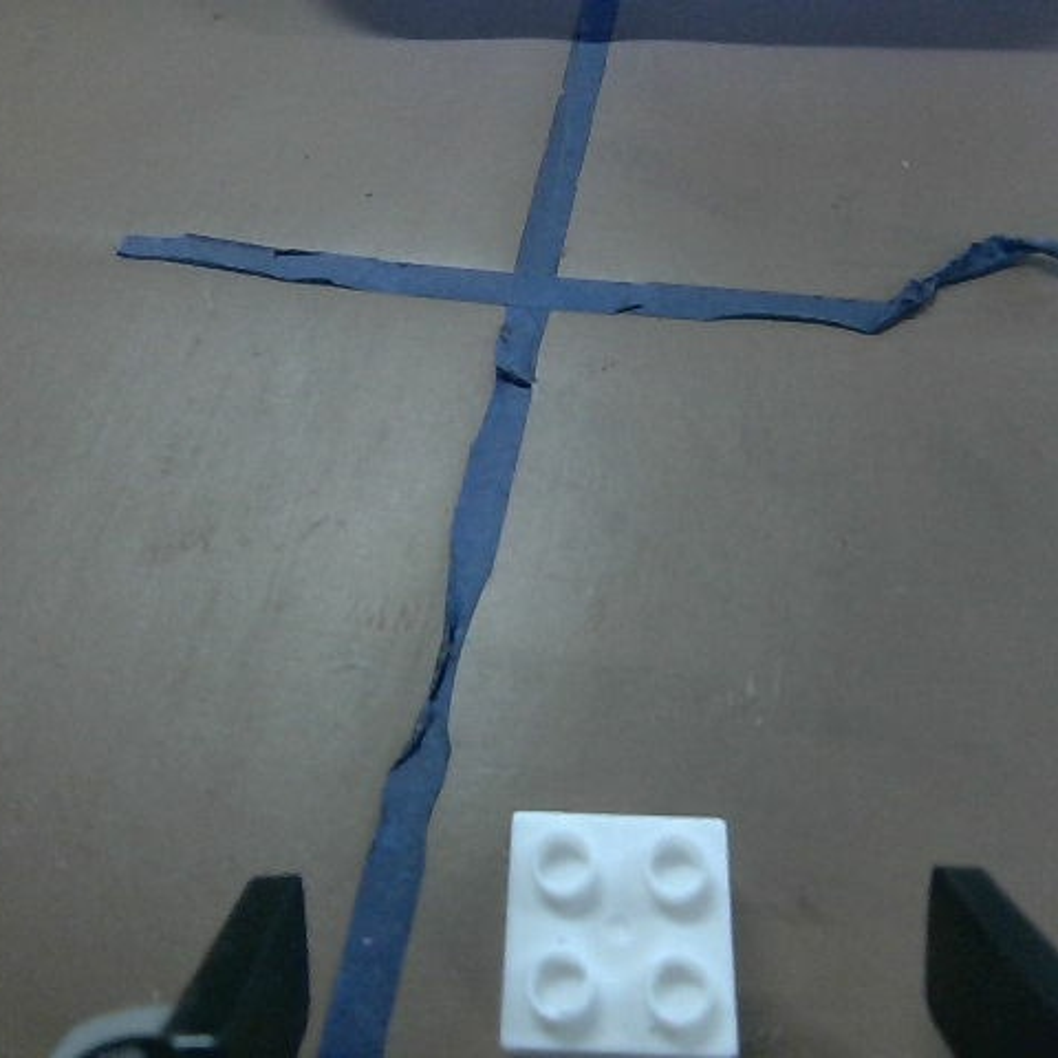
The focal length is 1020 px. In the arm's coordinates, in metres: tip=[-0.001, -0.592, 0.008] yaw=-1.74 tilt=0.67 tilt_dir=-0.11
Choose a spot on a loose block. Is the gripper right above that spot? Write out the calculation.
Loose block: at (620, 937)
Going straight down, the gripper lands at: (613, 905)
Offset right in the image ≈ 0.000 m
Offset up in the image ≈ -0.007 m
Image right, in the arm's axes = (cos(yaw), sin(yaw)) = (cos(-1.74), sin(-1.74)) = (-0.168, -0.986)
Image up, in the arm's axes = (-sin(yaw), cos(yaw)) = (0.986, -0.168)
Move = offset right × image right + offset up × image up = 0.000 × (-0.168, -0.986) + (-0.007) × (0.986, -0.168) = (-0.007, 0.001) m
Target = tip + move = (-0.001, -0.592) + (-0.007, 0.001) = (-0.008, -0.591) m
Distance to move = √((-0.007)² + 0.001²) = 0.007 m
Lined up (within 0.02 m)? 0.007 < 0.02, so yes
